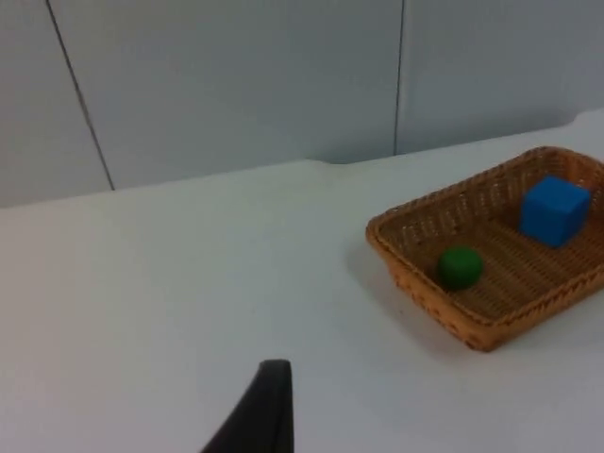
Operator: distance from camera to the green ball seen at (x=459, y=265)? No need to be exact.
Robot: Depth: 57 cm.
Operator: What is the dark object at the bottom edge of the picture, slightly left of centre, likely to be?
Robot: Part of the gripper
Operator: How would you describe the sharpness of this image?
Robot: Slightly soft, with little fine detail
Operator: Does the surface at (x=204, y=293) appear deeper in the image than the basket seen at (x=425, y=292)?
Robot: yes
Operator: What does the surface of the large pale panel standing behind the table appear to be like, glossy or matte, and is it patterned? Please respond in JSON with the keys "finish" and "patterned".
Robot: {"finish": "matte", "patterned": false}
